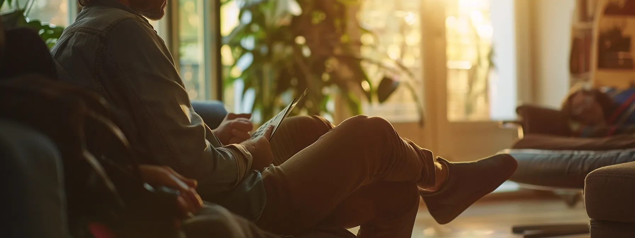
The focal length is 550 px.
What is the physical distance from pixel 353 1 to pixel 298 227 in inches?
88.2

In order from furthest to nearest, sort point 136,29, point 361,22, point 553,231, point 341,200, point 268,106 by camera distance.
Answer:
point 361,22 → point 268,106 → point 553,231 → point 341,200 → point 136,29

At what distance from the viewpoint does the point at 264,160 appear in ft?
3.96

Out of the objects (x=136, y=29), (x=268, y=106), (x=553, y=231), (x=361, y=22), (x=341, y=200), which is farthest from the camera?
(x=361, y=22)

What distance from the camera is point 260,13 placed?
303cm

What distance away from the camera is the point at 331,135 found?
3.79 ft

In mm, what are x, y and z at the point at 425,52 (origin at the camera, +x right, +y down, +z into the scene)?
(771, -479, 3938)

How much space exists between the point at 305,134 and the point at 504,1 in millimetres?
3287

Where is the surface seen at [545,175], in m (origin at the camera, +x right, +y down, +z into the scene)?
(0.94, 0.23, 2.25)

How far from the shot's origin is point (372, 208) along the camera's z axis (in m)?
1.31

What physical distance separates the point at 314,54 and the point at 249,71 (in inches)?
15.1

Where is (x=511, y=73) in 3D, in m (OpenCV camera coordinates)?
(1.52, -0.36, 4.32)

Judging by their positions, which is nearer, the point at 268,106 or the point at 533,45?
the point at 268,106

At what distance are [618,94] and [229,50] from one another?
7.35ft

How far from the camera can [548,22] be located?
4.20m

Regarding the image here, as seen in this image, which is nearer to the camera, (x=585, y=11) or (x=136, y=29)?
(x=136, y=29)

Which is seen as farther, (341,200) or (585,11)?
(585,11)

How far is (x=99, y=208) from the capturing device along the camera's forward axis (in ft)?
2.38

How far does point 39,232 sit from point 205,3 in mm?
2732

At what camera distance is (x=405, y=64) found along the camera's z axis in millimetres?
3967

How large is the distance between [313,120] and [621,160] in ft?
4.29

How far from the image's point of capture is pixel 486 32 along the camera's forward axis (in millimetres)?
4203

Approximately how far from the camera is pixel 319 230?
46.2 inches
